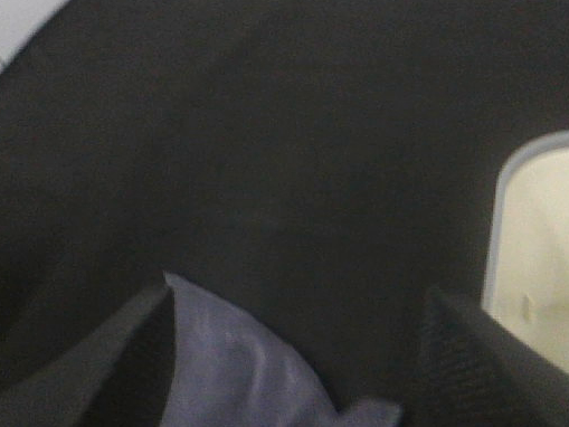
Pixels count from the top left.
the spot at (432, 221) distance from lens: 51.8 cm
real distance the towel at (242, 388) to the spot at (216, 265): 12.9 cm
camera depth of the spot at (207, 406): 46.5 cm
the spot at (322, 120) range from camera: 63.2 cm
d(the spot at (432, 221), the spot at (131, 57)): 51.6 cm
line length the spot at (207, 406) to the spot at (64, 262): 24.3 cm
